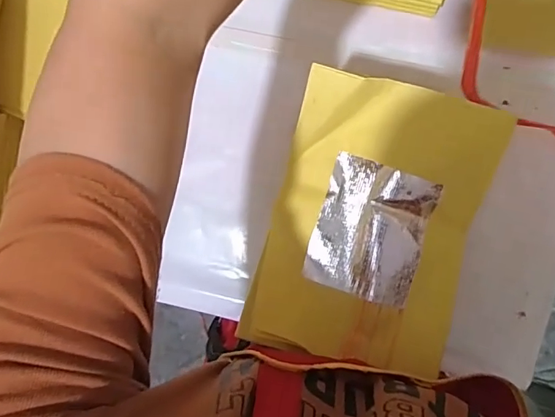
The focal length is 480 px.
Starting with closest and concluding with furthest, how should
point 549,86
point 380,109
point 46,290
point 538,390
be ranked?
point 46,290
point 380,109
point 549,86
point 538,390

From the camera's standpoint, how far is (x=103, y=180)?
6.81 inches

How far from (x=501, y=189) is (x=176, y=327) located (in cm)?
125.8

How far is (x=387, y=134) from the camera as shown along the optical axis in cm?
36.5

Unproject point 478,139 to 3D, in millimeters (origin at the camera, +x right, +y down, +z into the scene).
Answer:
(148, -51, 349)

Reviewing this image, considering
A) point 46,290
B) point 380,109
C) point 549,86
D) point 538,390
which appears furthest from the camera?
point 538,390

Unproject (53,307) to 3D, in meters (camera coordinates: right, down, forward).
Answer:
(-0.077, 0.034, 0.168)

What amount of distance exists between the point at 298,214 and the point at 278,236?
0.024 m

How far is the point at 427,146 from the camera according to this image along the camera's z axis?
36.1 cm

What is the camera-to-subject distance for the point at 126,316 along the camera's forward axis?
0.183m

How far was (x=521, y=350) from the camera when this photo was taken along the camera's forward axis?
1.706 ft

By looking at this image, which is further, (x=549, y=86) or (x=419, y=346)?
(x=549, y=86)

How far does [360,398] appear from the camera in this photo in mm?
287

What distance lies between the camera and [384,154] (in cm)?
37.0

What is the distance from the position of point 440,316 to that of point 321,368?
0.125m

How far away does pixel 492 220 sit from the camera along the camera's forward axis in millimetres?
527

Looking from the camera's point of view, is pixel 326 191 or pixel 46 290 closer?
pixel 46 290

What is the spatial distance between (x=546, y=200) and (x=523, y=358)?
0.177 m

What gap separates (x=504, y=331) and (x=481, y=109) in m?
0.296

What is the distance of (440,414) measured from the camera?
0.267 meters

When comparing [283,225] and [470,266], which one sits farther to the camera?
[470,266]

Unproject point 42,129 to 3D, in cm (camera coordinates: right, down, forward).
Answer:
(-9.8, -3.3, 20.3)

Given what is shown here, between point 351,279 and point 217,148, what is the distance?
0.257 meters
